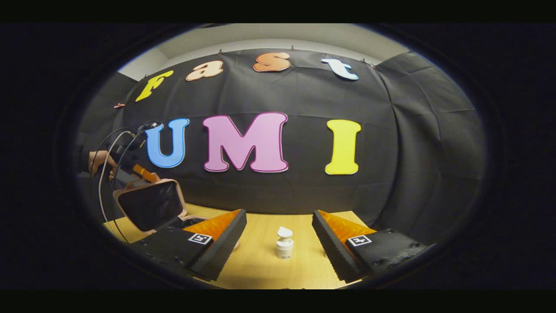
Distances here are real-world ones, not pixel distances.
The spot at (230,122) and the spot at (299,172) sit about 390 millimetres from each other.
Measured from the camera, the spot at (211,183) is 583 millimetres away.
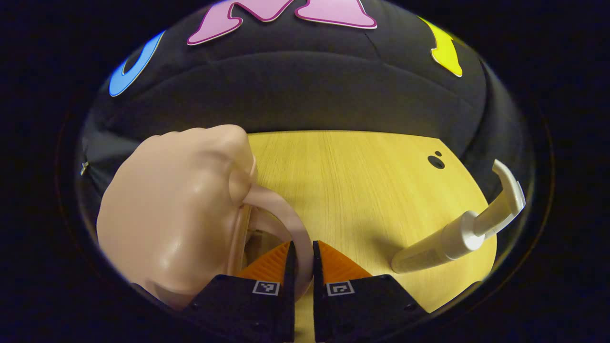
The wooden table seen at (362,190) and the spot at (385,270) sit about 168 millimetres from each other.
Measured from the camera, the wooden table seen at (362,190) is 272 millimetres away.
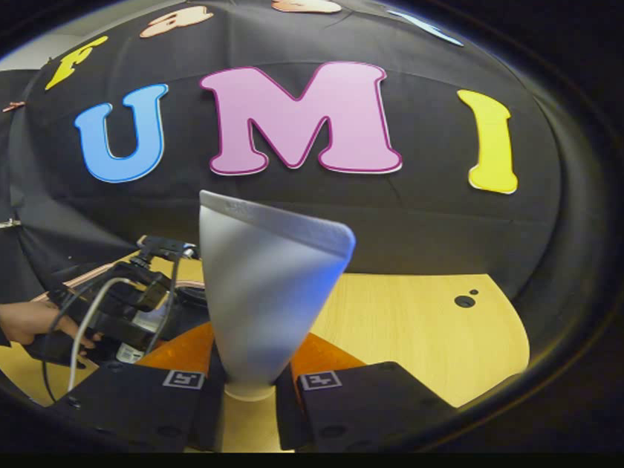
The white tube seen at (268,292) and the pale wooden table seen at (411,329) sit about 409 millimetres from each other.
Measured from the camera, the white tube seen at (268,292) is 61 millimetres away.
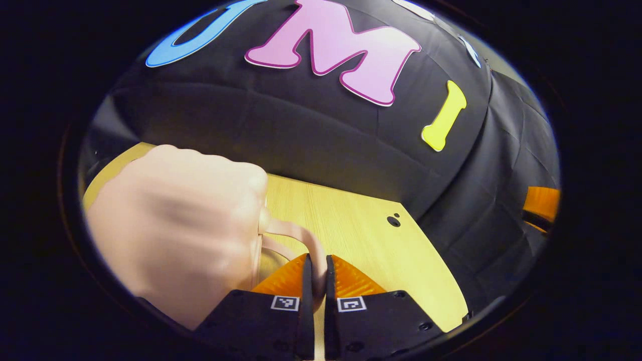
The spot at (462,181) and the wooden table seen at (361,240) sit about 633 millimetres from each other.
Measured from the camera, the spot at (352,191) is 580 millimetres away.
